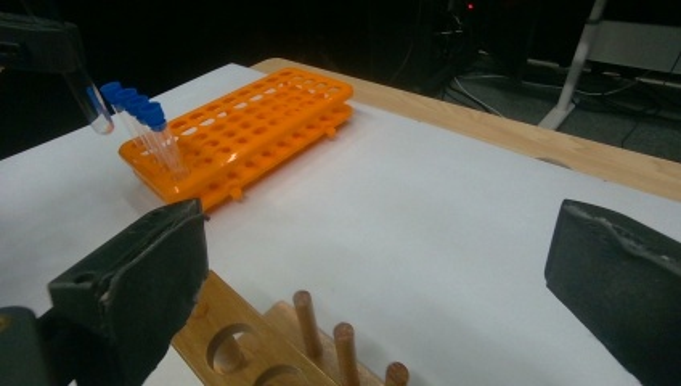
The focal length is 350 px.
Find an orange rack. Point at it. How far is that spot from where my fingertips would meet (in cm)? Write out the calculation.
Where the fingertips would meet: at (367, 212), depth ≈ 11.2 cm
Orange rack: at (236, 135), depth ≈ 35.4 cm
Forward = object depth − fingertip depth = 35.4 − 11.2 = 24.2 cm
Right of the fingertips ≈ -11.3 cm
Down from the fingertips ≈ -6.4 cm
Distance = √(forward² + right² + down²) = √(24.2² + (-11.3)² + (-6.4)²) = 27.5 cm
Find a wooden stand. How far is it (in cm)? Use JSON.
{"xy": [241, 348], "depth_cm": 15.0}
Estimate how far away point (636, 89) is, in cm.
161.7
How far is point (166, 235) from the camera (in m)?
0.07
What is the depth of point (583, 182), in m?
0.33
